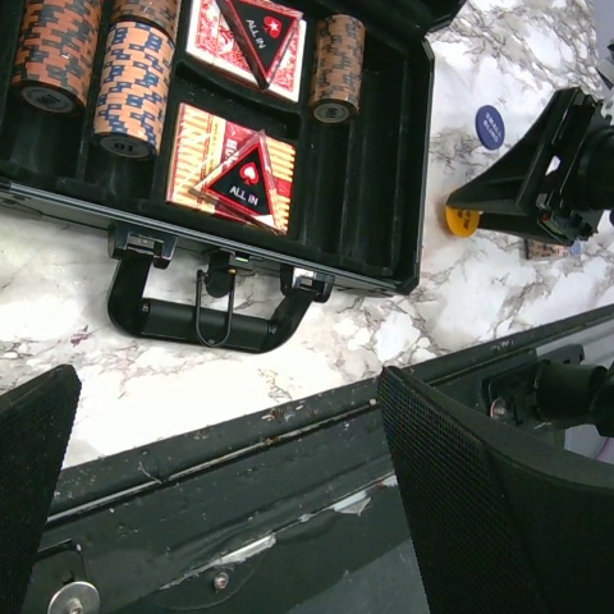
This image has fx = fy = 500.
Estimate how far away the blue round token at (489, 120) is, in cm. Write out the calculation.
True size ≈ 5.0 cm
Opposite edges: (489, 105), (489, 150)
Size in the image = 150 − 105 = 45 px
Depth = focal length × true size / size in the image = 500 × 5.0 / 45 = 55.6 cm
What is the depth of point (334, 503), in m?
0.404
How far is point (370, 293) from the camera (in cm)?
42.3
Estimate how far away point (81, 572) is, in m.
0.295
